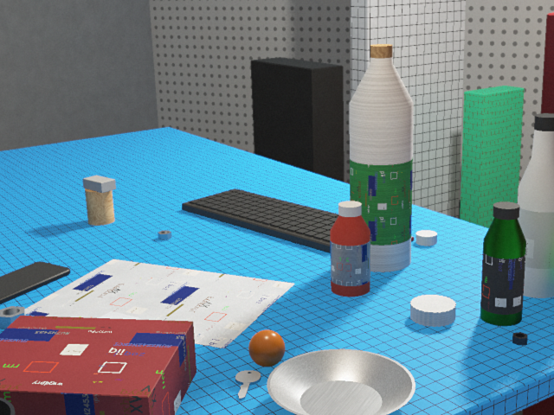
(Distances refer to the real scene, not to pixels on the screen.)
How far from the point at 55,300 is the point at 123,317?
16.8 cm

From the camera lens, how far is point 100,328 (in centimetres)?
85.3

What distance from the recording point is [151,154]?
192.8 centimetres

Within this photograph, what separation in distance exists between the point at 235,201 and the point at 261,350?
0.617m

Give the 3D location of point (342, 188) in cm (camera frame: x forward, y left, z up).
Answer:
(158.0, -12.6, 3.6)

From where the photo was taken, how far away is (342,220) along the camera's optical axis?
1.054 meters

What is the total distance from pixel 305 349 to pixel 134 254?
1.385 ft

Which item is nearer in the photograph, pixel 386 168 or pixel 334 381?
pixel 334 381

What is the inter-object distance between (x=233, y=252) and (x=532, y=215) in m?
0.453

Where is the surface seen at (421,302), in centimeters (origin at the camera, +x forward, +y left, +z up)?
(99.9, -17.6, -11.6)

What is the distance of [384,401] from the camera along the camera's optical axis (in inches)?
31.54

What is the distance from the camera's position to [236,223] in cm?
137.1

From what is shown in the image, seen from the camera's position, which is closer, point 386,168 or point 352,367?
point 352,367

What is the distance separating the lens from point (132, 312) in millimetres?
1043

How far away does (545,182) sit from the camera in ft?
3.300

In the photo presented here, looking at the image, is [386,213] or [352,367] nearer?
[352,367]

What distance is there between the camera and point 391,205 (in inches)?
44.22

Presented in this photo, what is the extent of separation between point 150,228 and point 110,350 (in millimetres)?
585

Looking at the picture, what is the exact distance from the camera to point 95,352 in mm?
802

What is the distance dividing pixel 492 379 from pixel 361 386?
0.139 m

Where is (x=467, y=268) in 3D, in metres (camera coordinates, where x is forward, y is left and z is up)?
(1.153, -0.270, -0.086)
